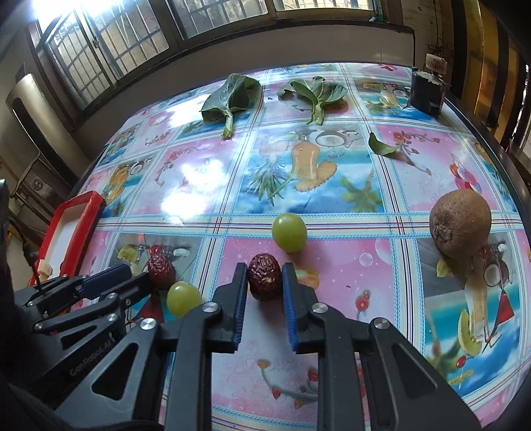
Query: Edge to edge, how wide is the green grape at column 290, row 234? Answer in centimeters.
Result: 2.3 centimeters
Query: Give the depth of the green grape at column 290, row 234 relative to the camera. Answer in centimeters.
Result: 12.7 centimeters
